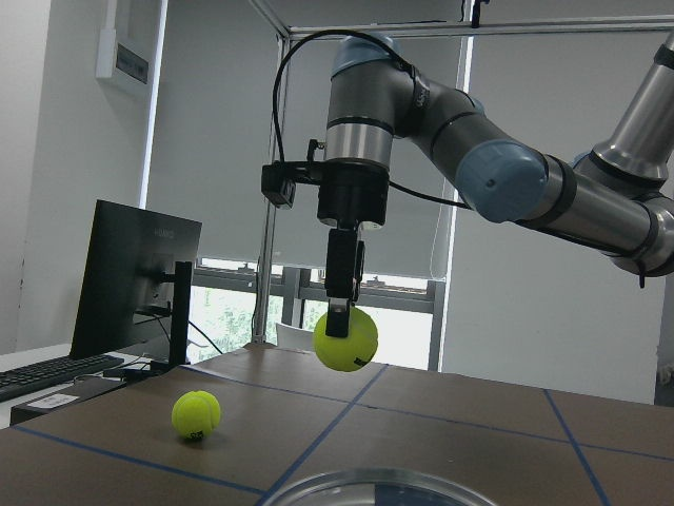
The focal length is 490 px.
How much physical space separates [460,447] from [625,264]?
1.210 ft

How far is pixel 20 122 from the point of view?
2122 millimetres

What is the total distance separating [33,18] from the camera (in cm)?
212.0

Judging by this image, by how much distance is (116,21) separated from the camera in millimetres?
2471

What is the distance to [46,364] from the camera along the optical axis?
130.7 cm

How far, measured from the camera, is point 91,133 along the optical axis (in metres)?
2.41

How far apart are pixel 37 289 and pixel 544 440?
2171 millimetres

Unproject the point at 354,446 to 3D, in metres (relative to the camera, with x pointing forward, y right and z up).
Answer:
(0.737, 0.026, -0.288)

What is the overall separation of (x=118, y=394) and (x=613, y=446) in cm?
86.7

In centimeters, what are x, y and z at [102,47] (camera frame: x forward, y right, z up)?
(243.8, -117.2, 103.5)

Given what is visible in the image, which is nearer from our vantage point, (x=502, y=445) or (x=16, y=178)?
(x=502, y=445)

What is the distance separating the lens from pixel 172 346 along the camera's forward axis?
3.909 feet

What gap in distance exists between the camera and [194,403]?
699mm

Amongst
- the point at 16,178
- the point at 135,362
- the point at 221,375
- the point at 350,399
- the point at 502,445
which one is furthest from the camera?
the point at 16,178

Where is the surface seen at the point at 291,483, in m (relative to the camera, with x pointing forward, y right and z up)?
(0.599, -0.056, -0.280)

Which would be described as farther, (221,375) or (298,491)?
(221,375)

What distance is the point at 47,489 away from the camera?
529 millimetres

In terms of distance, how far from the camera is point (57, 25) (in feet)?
7.13

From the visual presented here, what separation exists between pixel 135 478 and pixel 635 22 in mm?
1433

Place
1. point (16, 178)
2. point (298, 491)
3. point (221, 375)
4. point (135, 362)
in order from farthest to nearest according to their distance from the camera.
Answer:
1. point (16, 178)
2. point (135, 362)
3. point (221, 375)
4. point (298, 491)

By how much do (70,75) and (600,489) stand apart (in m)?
2.54

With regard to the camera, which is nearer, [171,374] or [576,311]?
[171,374]

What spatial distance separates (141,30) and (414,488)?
2821mm
